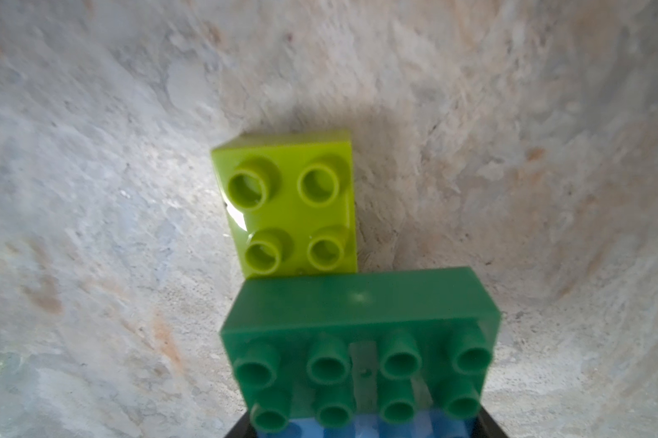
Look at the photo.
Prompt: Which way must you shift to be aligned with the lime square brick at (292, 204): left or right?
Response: left

